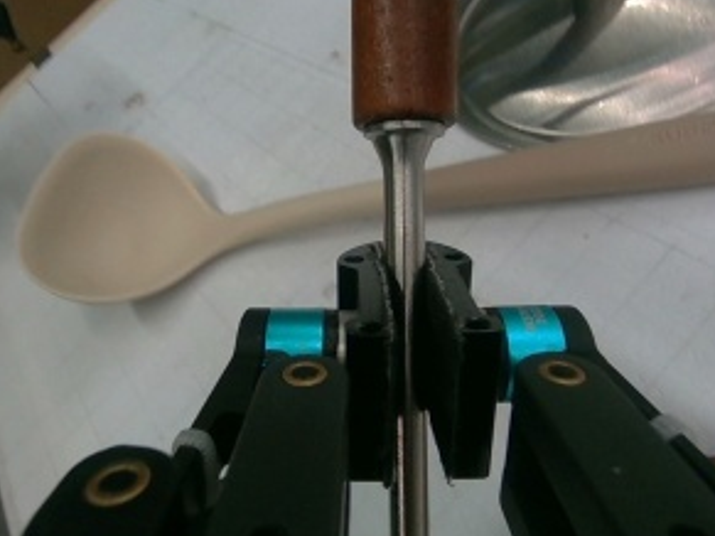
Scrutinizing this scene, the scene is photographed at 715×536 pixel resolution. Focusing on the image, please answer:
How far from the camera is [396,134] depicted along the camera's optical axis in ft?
0.319

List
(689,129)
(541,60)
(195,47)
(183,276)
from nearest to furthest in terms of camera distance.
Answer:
(689,129)
(541,60)
(183,276)
(195,47)

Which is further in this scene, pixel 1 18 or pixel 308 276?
pixel 1 18

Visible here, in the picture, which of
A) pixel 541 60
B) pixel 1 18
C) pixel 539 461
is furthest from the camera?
pixel 1 18

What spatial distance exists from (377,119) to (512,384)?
5.1cm

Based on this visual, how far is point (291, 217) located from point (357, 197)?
31 millimetres

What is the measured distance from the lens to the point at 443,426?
0.085m

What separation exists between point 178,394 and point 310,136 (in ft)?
0.442

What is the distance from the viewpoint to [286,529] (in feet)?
0.152

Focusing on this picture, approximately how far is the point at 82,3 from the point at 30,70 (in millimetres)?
1388

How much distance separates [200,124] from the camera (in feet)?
1.016

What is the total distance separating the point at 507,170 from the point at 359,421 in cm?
12.8

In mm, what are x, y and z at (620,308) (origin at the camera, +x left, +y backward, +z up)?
(-79, -162, -12)

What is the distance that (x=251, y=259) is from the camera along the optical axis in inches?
9.29

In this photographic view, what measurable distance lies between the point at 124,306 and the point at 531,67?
213 mm

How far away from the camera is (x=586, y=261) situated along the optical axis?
173 mm

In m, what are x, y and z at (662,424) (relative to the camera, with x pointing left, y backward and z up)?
(-0.036, -0.064, -0.019)

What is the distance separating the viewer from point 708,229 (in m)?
0.162

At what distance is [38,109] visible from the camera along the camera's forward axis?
421mm

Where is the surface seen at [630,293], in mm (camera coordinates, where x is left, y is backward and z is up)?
(-82, -163, -8)

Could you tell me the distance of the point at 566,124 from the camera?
0.198 meters

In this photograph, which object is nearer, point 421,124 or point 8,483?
point 421,124

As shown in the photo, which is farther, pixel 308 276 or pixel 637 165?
pixel 308 276
